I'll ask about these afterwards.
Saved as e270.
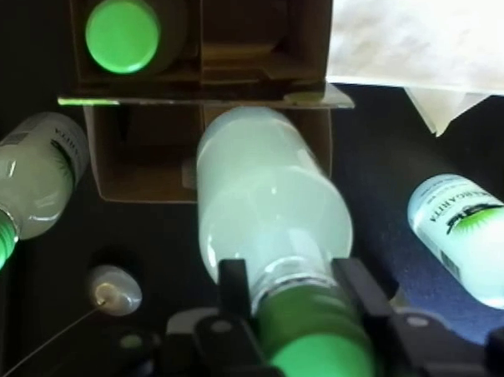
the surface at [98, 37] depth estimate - 23 centimeters
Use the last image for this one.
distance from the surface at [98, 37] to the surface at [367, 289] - 14 centimeters
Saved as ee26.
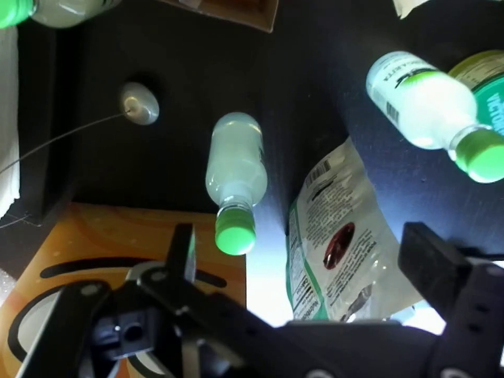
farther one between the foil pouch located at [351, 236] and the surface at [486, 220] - the surface at [486, 220]
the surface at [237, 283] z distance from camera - 34 centimeters
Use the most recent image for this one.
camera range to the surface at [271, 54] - 34 centimeters
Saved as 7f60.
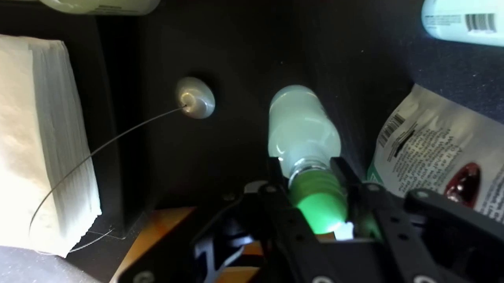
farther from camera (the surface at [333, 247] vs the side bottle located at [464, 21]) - the side bottle located at [464, 21]
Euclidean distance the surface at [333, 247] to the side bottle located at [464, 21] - 18 centimeters
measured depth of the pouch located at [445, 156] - 18 centimeters
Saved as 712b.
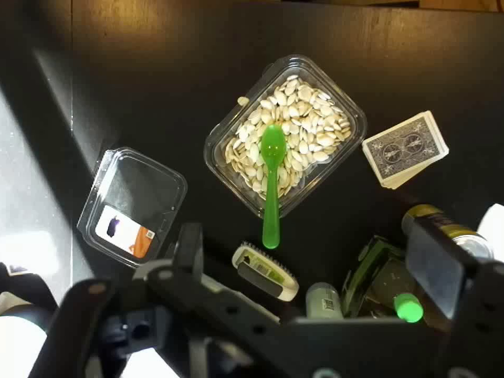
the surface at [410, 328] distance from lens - 10 centimeters
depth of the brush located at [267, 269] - 55 centimeters
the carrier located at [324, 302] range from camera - 51 centimeters
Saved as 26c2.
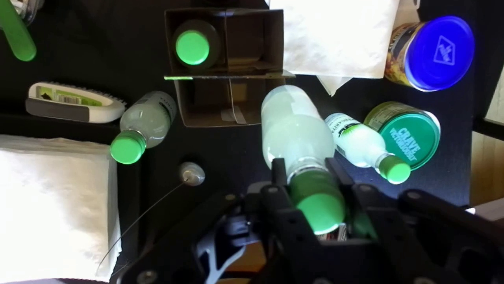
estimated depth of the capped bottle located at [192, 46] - 24 centimeters
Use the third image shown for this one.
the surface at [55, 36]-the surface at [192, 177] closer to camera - the surface at [55, 36]
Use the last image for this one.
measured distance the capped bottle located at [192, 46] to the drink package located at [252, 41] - 16 centimeters
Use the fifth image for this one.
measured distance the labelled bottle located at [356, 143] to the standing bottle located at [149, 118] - 24 centimeters
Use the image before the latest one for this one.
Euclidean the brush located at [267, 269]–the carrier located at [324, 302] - 9 centimeters
